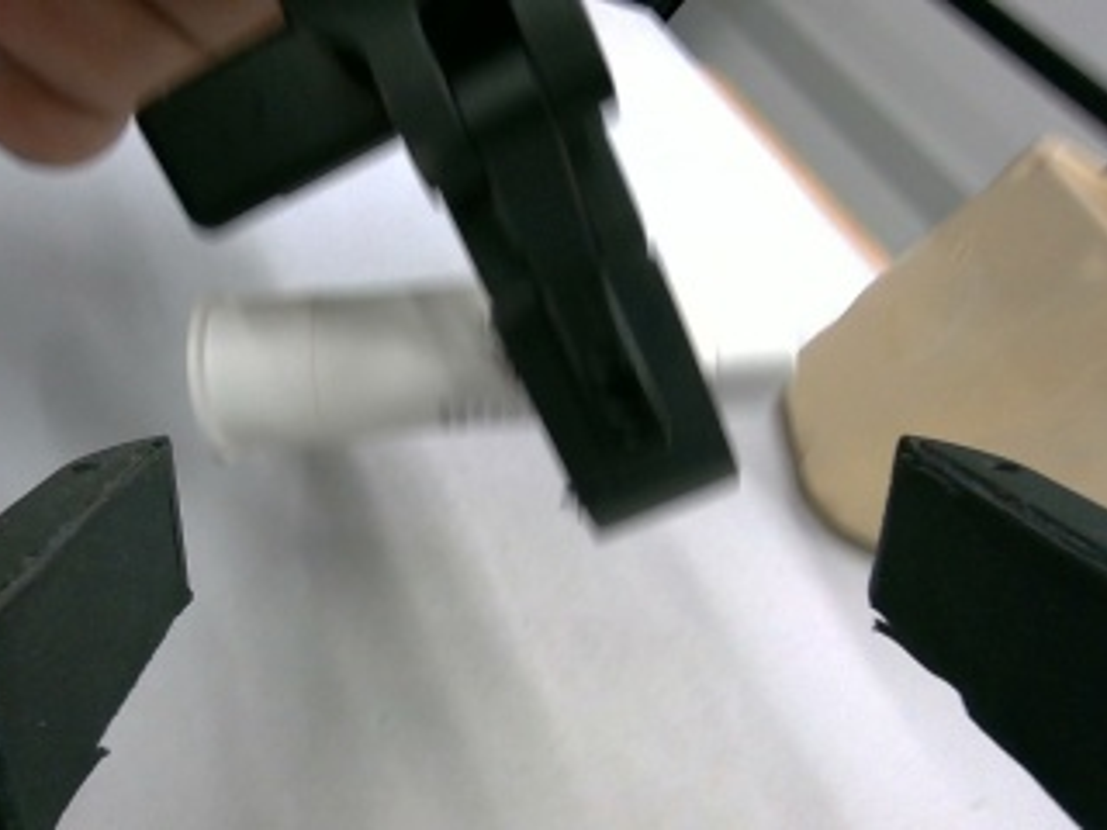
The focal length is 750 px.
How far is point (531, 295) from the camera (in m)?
0.095
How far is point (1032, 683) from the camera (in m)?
0.062
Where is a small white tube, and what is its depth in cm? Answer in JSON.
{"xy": [319, 371], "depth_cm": 12.4}
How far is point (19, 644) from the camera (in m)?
0.061
